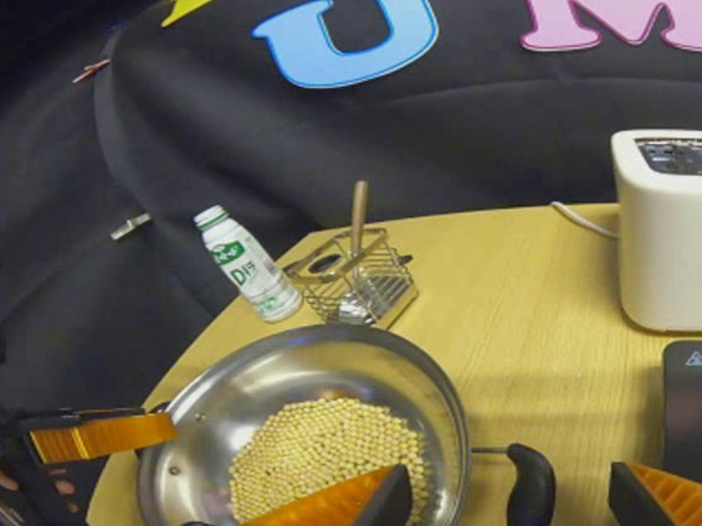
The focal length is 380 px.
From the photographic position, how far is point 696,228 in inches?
6.45

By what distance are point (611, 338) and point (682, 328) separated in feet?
0.231

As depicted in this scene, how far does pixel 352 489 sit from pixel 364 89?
2.521ft

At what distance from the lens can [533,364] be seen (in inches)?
11.55

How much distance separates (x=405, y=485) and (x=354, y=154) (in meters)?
0.779

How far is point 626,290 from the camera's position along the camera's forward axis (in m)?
0.254

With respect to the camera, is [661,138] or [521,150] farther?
[521,150]

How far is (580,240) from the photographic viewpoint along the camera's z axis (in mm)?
438

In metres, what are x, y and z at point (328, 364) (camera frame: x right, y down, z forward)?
(-0.022, 0.094, 0.312)

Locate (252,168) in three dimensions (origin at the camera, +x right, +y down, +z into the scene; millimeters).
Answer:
(-289, -295, 932)

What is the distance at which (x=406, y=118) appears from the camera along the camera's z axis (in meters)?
0.696

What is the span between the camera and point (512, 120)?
597mm

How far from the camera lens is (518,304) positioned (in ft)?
1.232

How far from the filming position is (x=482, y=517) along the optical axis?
0.618 feet

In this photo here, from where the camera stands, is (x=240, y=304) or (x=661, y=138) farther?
(x=240, y=304)

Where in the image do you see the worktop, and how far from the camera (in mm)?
[528,280], 405 mm

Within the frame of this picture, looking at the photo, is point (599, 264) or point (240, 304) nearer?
point (599, 264)

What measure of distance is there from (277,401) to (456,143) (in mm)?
600

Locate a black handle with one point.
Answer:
[522, 501]
